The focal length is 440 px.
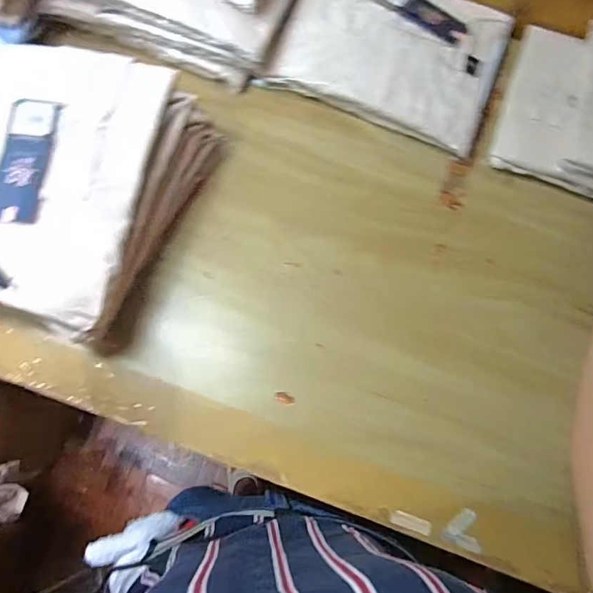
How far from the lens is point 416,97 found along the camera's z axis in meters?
0.512

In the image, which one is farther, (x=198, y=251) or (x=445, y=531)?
(x=198, y=251)

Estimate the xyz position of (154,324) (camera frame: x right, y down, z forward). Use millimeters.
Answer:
(-145, 28, 454)

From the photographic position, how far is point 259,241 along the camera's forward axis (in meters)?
0.489

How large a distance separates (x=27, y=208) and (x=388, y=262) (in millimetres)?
352

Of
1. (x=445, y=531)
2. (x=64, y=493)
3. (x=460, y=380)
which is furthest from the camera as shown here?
(x=64, y=493)

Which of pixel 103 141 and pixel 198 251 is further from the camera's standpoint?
pixel 198 251

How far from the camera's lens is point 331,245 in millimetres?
484

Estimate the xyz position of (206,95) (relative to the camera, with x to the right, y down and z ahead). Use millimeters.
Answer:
(-105, -236, 525)

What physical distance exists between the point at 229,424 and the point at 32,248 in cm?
24.1

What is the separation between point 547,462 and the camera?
418mm

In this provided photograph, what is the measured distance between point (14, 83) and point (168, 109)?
15.4cm

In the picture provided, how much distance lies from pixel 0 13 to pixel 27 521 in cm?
121.9

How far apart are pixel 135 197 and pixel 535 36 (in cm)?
52.0

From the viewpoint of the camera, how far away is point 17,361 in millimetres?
449

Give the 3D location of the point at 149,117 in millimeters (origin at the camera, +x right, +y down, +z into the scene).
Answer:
(-139, -170, 428)

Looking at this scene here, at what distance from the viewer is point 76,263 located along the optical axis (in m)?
0.398

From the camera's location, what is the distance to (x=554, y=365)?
46.2 centimetres

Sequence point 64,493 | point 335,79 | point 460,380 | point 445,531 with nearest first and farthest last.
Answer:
point 445,531, point 460,380, point 335,79, point 64,493

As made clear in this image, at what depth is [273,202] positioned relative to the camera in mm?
501

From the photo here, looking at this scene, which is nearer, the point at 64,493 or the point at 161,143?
the point at 161,143

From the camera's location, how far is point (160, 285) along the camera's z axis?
0.466 metres

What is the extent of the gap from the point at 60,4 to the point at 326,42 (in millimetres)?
305
